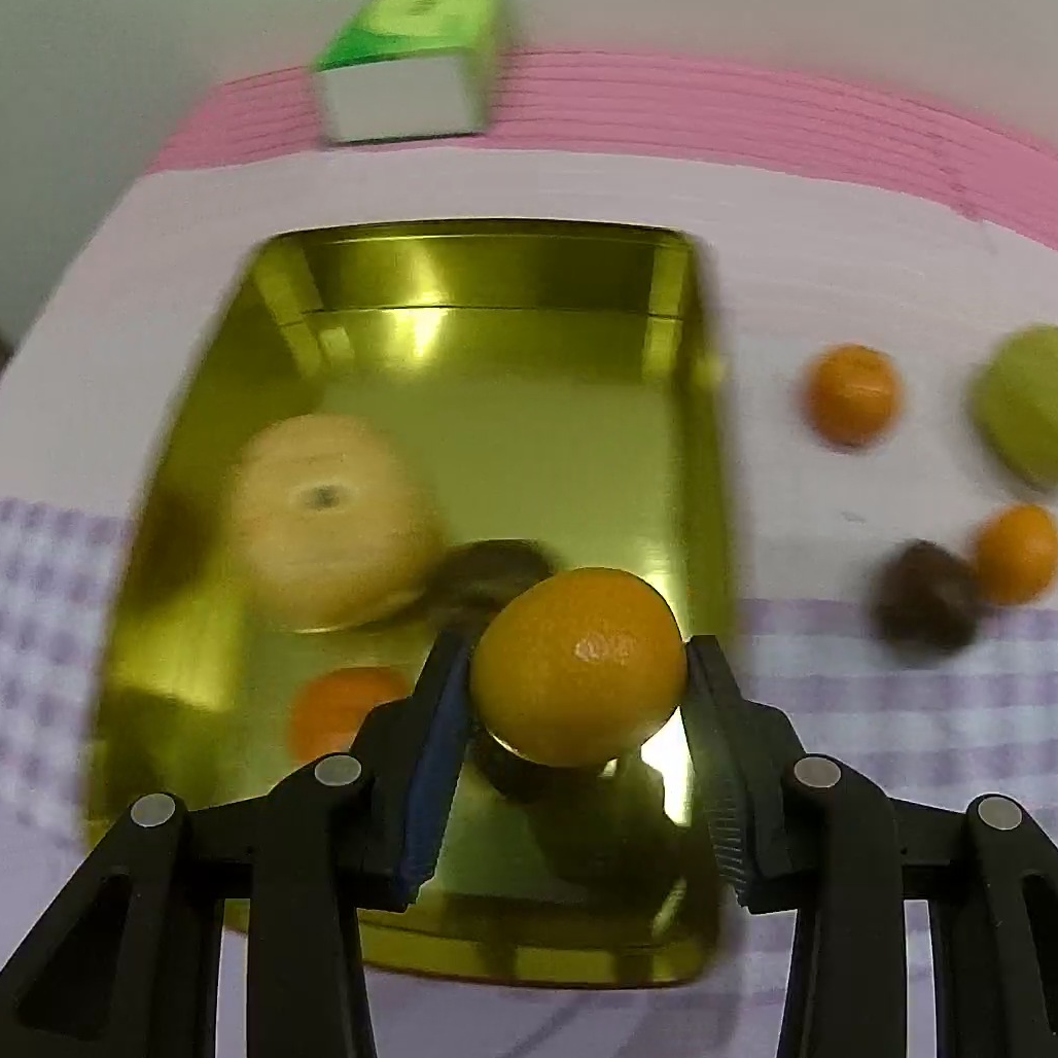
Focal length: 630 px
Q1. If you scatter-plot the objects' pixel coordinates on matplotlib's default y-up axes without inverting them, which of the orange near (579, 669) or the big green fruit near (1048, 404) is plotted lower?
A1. The big green fruit

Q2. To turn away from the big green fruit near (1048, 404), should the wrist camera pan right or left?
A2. Left

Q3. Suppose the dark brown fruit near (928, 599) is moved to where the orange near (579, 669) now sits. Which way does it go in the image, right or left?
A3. Left

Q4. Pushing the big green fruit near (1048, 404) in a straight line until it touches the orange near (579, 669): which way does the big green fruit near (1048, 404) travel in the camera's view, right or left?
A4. Left

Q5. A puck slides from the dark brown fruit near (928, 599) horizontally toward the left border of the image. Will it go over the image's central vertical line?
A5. Yes

